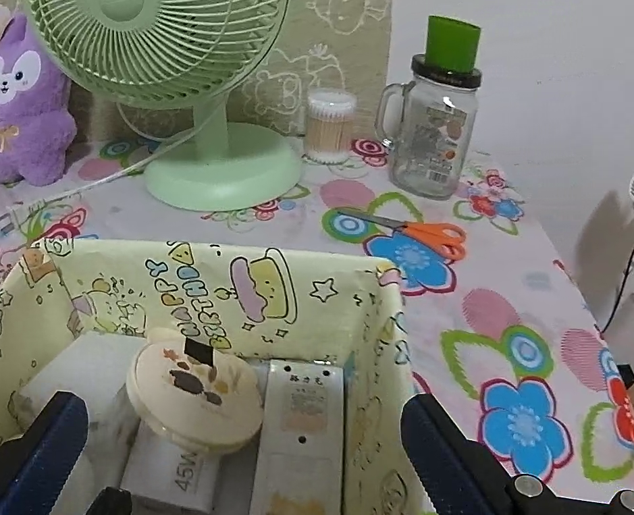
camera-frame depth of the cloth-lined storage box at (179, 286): 20.8 cm.
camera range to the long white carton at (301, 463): 19.0 cm.
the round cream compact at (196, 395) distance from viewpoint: 19.1 cm.
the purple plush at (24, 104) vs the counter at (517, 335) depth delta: 5.6 cm.
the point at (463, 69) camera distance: 35.2 cm.
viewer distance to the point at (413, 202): 42.9 cm.
